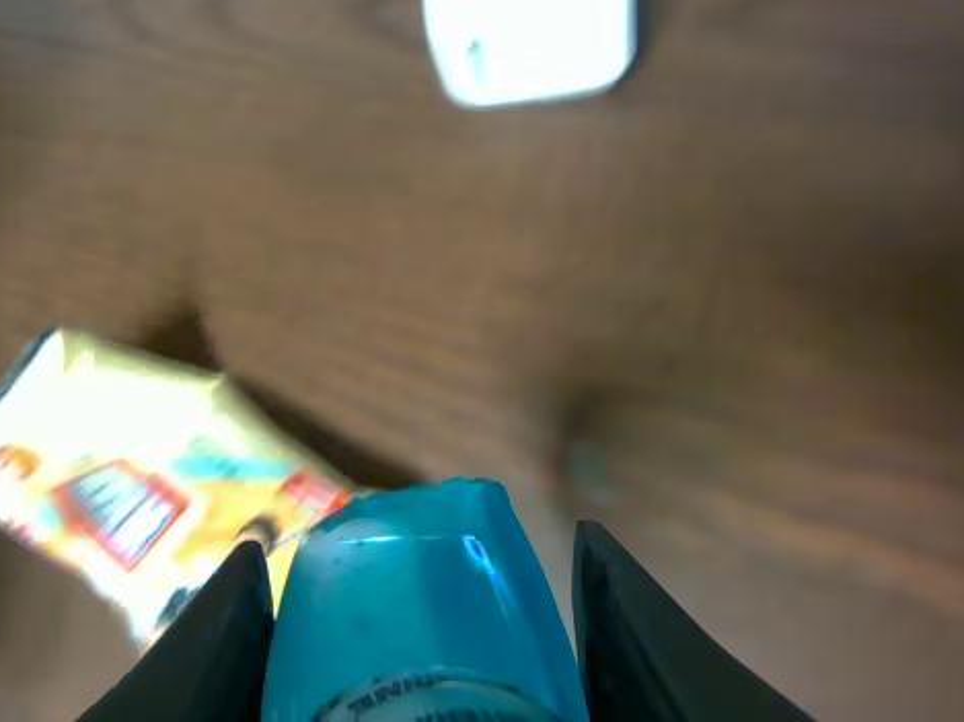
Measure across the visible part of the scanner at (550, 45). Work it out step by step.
Physical size ≈ 9.3 cm
Edges: (428, 45), (640, 45)
Size in the image = 640 − 428 = 212 px
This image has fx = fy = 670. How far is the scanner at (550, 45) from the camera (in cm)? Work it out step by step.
Depth = focal length × physical size ÷ size in the image = 670 × 9.3 ÷ 212 = 29.4 cm
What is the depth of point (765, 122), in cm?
29.8
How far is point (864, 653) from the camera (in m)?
0.241
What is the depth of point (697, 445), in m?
0.275
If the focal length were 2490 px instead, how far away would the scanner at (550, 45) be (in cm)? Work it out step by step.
Depth = focal length × physical size ÷ size in the image = 2490 × 9.3 ÷ 212 = 109.2 cm
